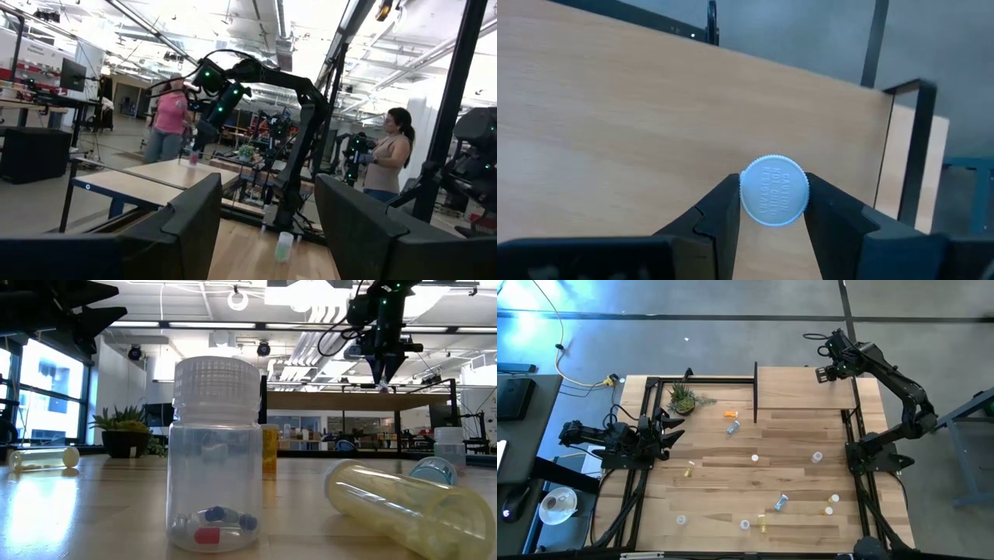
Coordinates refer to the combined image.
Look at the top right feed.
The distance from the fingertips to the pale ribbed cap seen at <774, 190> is 16 mm.
